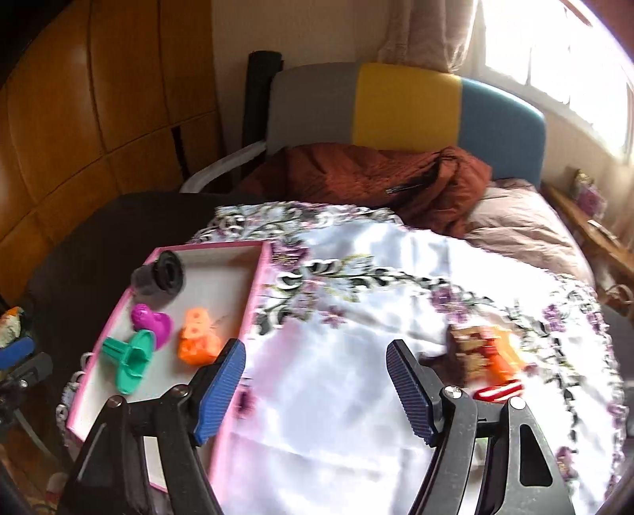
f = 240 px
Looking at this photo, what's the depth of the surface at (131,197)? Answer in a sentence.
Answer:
The picture puts the surface at (131,197) at a depth of 58.5 centimetres.
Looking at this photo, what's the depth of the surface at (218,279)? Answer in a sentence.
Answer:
The picture puts the surface at (218,279) at a depth of 29.8 centimetres.
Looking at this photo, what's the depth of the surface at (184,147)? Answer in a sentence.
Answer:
The picture puts the surface at (184,147) at a depth of 98.4 centimetres.
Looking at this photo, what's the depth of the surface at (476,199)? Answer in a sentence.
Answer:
The picture puts the surface at (476,199) at a depth of 50.1 centimetres.
